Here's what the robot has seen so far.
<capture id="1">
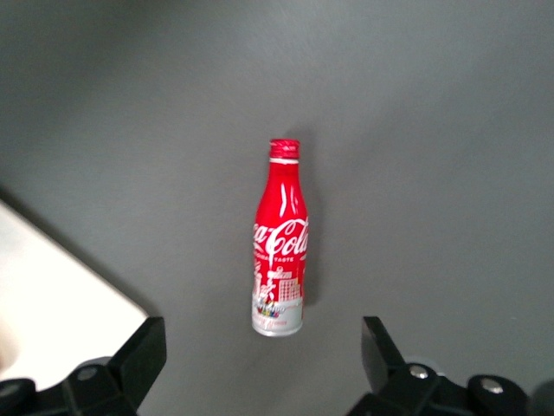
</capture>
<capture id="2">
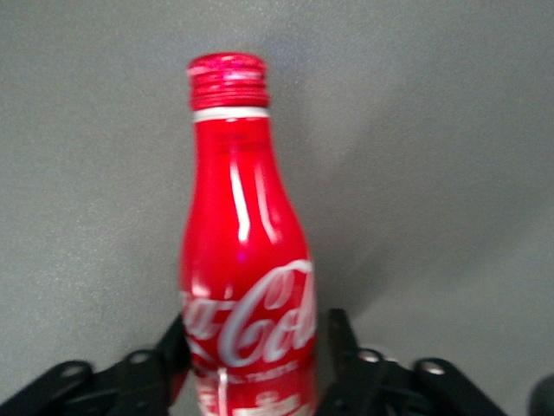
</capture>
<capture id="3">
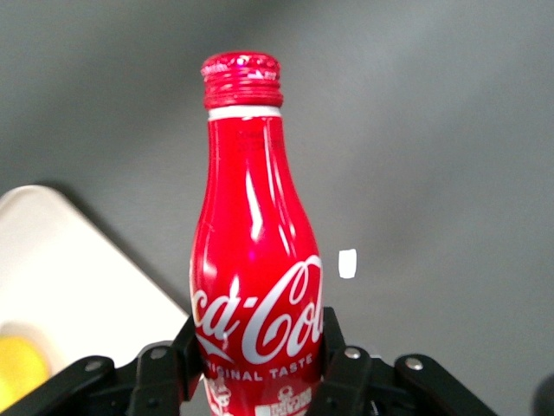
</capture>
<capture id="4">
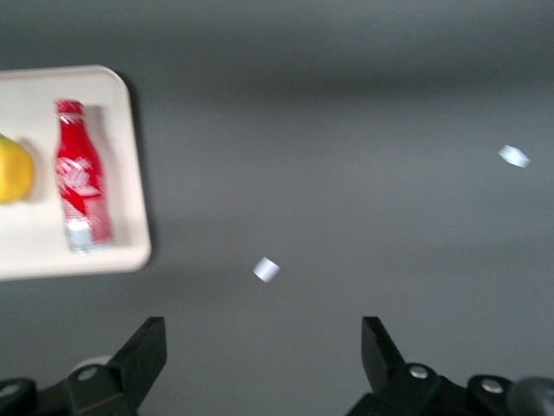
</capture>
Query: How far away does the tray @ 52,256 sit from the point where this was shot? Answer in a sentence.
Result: From the lens, the tray @ 52,256 is about 46.9 cm away.
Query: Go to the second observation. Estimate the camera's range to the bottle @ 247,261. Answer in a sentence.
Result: The distance from the camera to the bottle @ 247,261 is 10.4 cm.
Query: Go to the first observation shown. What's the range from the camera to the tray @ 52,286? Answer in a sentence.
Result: From the lens, the tray @ 52,286 is about 36.3 cm away.
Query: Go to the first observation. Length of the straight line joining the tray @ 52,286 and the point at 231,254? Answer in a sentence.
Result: The tray @ 52,286 and the point at 231,254 sit about 20.1 cm from each other.
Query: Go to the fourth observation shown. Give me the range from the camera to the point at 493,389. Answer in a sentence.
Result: Along the camera's viewing axis, the point at 493,389 is 8.6 cm out.
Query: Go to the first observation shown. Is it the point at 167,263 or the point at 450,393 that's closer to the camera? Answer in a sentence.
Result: Comparing the point at 167,263 and the point at 450,393, the smaller distance from the camera belongs to the point at 450,393.
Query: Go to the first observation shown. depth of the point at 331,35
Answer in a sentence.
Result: Looking through the camera, the point at 331,35 is about 32.3 cm away.
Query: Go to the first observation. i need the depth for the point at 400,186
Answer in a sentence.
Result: From the lens, the point at 400,186 is about 35.3 cm away.
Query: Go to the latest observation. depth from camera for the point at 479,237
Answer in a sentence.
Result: Relative to the camera, the point at 479,237 sits at a depth of 47.8 cm.
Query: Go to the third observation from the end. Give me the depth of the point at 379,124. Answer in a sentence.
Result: From where the picture was taken, the point at 379,124 is about 15.4 cm away.
